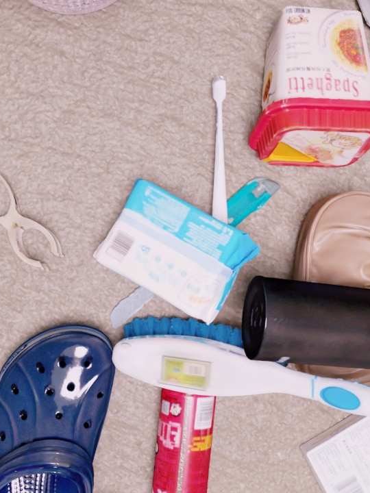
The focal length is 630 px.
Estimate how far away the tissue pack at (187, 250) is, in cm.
58.4
